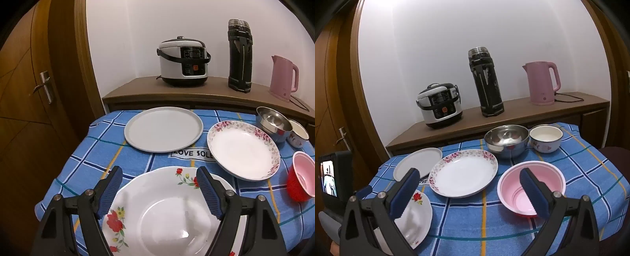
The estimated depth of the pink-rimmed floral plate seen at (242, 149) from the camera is 21.6 centimetres.
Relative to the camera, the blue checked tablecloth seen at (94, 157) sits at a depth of 24.5 centimetres.
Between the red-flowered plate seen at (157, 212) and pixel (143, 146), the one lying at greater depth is pixel (143, 146).
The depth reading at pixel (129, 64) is 64.0 centimetres.
